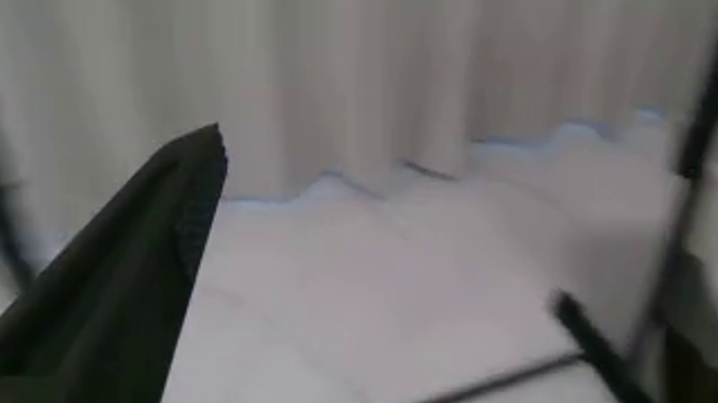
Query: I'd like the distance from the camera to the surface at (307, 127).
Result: Around 1.42 m.
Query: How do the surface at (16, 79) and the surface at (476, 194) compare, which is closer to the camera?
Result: the surface at (16, 79)
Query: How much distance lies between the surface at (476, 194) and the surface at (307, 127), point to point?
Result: Straight line: 0.38 m.
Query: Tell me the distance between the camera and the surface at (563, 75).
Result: The depth is 1.58 m.
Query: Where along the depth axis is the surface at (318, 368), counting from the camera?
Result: The camera is 1.20 m from the surface at (318, 368).
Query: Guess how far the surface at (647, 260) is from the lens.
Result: It's 1.36 m away.
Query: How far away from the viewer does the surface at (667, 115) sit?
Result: About 1.73 m from the camera.
